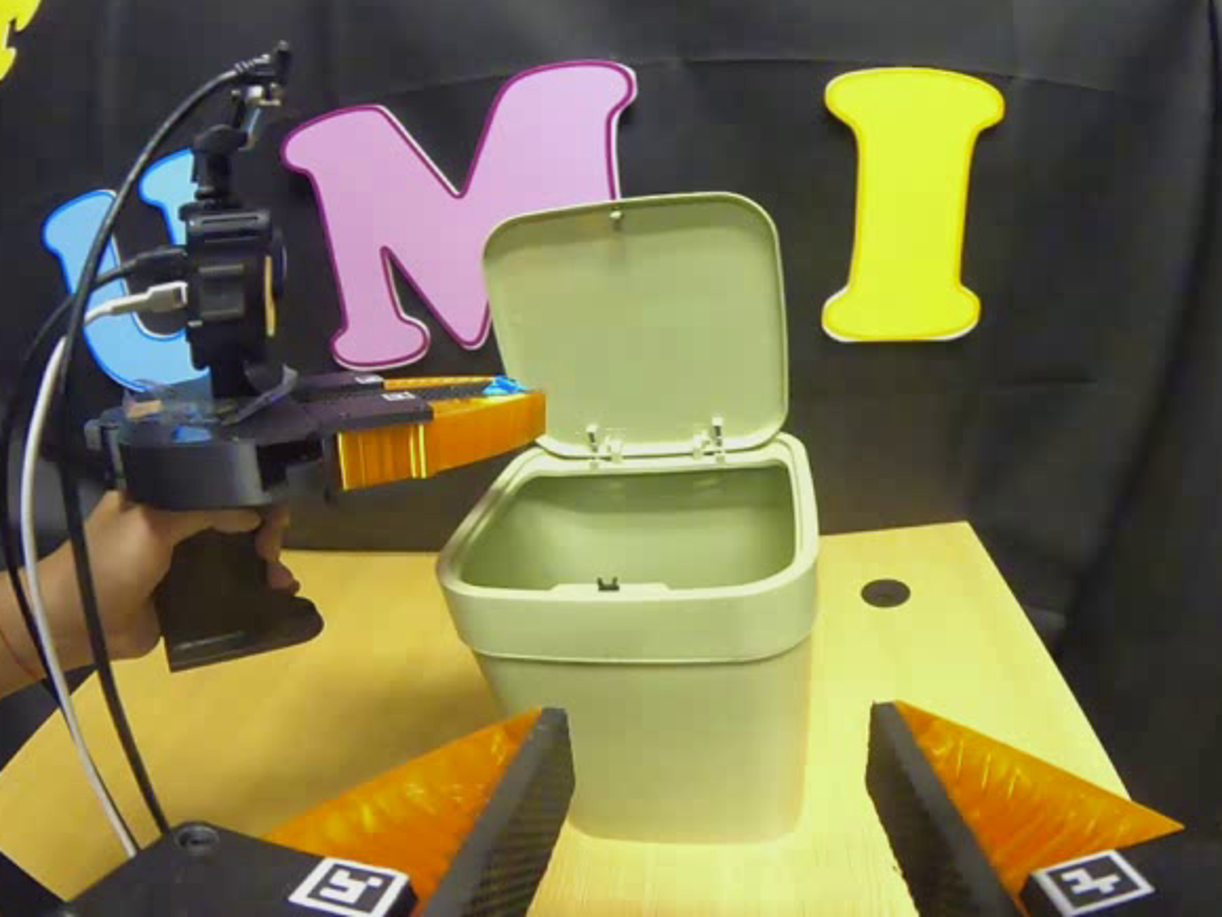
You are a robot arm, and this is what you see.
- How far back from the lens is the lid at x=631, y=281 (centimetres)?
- 40.9 centimetres
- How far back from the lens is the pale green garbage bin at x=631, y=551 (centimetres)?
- 52.8 centimetres
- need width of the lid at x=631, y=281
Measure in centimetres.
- 18.7 centimetres
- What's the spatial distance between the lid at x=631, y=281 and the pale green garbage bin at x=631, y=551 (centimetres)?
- 24.2 centimetres
